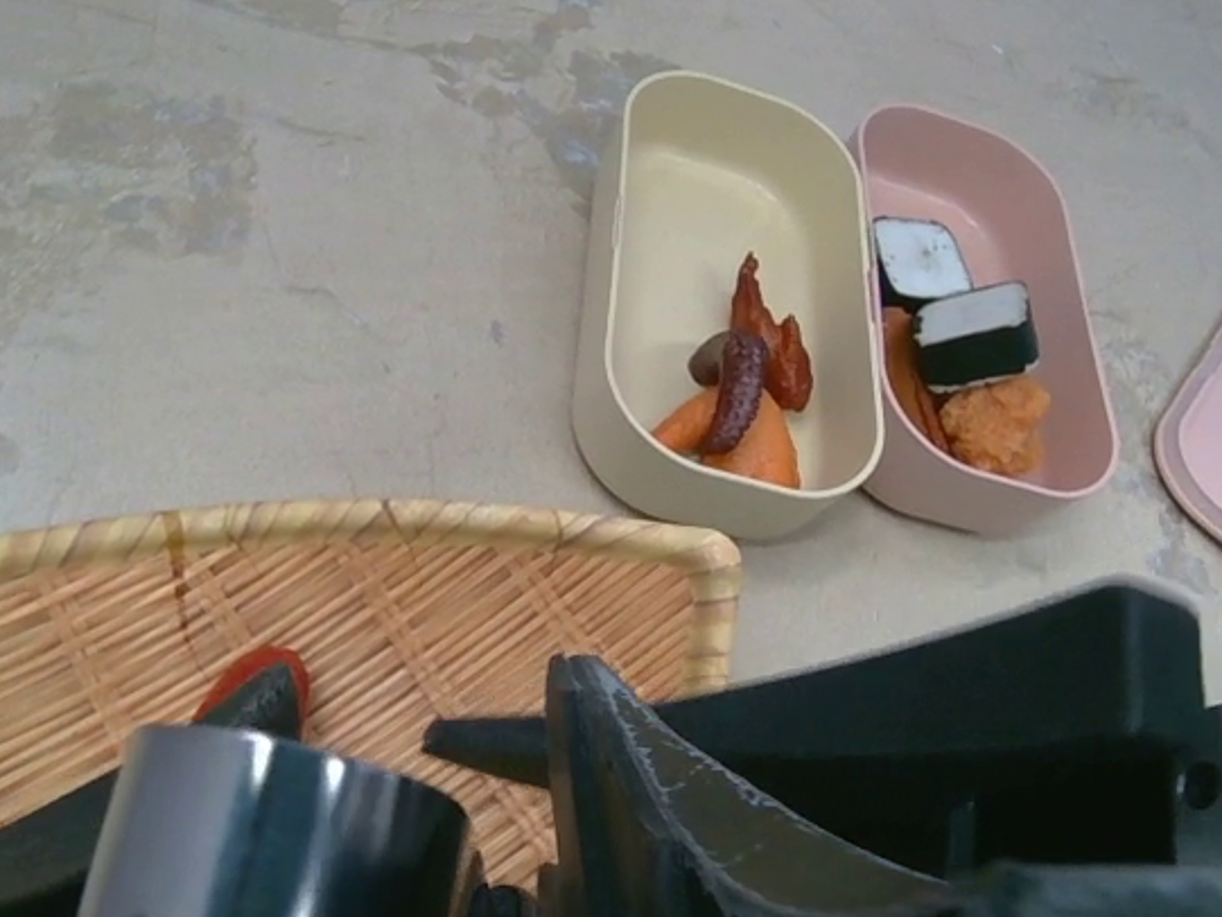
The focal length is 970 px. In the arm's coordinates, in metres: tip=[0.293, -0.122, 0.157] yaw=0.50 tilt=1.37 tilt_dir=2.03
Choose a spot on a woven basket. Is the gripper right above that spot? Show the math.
Woven basket: pixel (19, 644)
Where the gripper would land: (334, 845)
Error right in the image ≈ -0.087 m
Error up in the image ≈ 0.039 m
Image right, in the arm's axes = (cos(yaw), sin(yaw)) = (cos(0.50), sin(0.50)) = (0.878, 0.479)
Image up, in the arm's axes = (-sin(yaw), cos(yaw)) = (-0.479, 0.878)
Move = error right × image right + error up × image up = -0.087 × (0.878, 0.479) + 0.039 × (-0.479, 0.878) = (-0.095, -0.007) m
Goal = tip + move = (0.293, -0.122) + (-0.095, -0.007) = (0.198, -0.129) m
Length of the move = √((-0.095)² + (-0.007)²) = 0.095 m
Lined up (within 0.02 m)? 0.095 ≥ 0.02, so no
